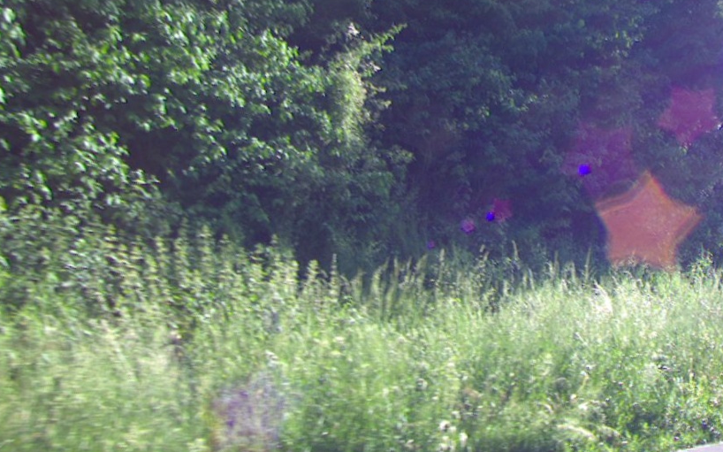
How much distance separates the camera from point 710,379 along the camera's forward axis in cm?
833

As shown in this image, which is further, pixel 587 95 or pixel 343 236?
pixel 587 95

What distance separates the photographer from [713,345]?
8.52m

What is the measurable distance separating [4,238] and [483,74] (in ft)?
24.7

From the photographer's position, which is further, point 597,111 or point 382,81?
point 597,111

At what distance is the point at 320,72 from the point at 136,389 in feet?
21.4

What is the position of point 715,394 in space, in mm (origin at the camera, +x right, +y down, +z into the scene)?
(3419, 1564, 8351)

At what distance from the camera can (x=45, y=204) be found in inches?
337

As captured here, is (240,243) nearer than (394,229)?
Yes

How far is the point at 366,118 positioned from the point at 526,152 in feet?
13.0

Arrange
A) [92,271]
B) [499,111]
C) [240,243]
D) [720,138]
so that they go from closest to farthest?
[92,271] → [240,243] → [499,111] → [720,138]

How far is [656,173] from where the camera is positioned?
14842 millimetres

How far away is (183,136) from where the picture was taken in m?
9.47

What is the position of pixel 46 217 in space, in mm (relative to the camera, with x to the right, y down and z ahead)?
(-2806, -74, 7906)

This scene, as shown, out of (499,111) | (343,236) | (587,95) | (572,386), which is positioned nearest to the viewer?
(572,386)

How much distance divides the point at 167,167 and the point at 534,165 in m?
6.57

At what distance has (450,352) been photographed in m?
7.20

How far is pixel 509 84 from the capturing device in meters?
13.5

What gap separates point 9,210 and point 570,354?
5.59m

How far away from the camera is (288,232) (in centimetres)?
985

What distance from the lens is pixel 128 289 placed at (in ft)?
23.4

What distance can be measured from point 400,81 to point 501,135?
2.25m

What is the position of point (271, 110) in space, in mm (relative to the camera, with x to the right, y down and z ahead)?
(-1024, -1276, 10120)
